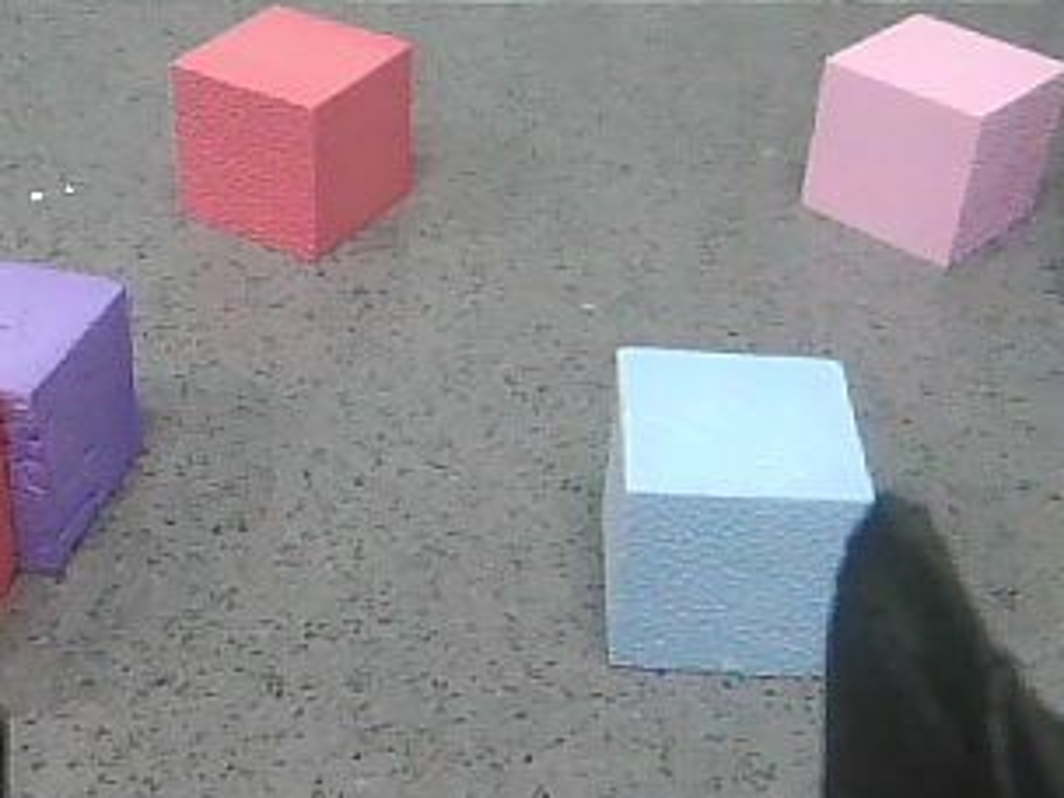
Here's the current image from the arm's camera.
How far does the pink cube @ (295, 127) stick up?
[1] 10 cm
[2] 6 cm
2
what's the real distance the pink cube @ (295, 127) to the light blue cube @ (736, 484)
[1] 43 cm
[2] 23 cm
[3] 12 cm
2
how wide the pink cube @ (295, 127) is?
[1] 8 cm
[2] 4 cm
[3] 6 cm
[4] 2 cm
1
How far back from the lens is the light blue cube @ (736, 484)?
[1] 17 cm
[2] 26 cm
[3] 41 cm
3
